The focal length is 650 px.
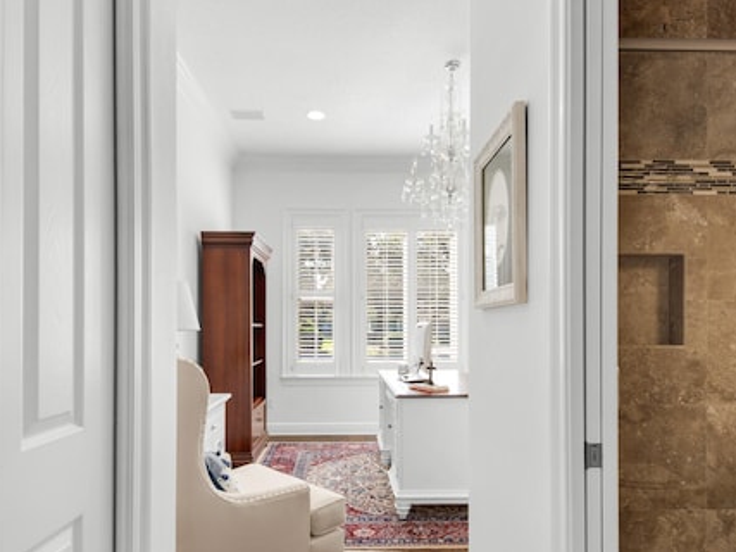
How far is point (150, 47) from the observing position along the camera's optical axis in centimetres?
159

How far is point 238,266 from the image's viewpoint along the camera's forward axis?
521cm

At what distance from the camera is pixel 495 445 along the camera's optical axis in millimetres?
2253

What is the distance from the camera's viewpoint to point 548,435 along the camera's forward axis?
160 cm

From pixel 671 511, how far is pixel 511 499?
3.36 ft

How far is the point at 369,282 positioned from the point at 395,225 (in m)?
0.66

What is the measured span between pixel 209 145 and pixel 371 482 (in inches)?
117

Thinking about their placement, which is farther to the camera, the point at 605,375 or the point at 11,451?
the point at 605,375

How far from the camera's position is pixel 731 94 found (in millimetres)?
2626

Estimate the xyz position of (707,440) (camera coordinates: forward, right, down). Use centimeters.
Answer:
(264, 140, 68)

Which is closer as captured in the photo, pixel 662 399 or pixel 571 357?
pixel 571 357

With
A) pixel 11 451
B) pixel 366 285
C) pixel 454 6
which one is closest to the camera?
pixel 11 451

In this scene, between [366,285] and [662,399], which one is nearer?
[662,399]

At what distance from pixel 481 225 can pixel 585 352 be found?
104 centimetres

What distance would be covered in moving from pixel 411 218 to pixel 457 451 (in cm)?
353

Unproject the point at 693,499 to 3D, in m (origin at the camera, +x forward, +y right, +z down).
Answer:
(2.61, 1.33, 0.91)

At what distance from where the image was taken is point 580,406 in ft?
4.92

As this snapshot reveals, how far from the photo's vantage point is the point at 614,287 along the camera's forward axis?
153cm

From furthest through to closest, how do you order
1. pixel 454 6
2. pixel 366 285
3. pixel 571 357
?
pixel 366 285 → pixel 454 6 → pixel 571 357

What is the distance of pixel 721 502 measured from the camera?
2.59m

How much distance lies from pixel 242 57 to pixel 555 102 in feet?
10.2

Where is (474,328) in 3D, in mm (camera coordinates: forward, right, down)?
(2725, 452, 224)

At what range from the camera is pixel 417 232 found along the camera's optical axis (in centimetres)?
684
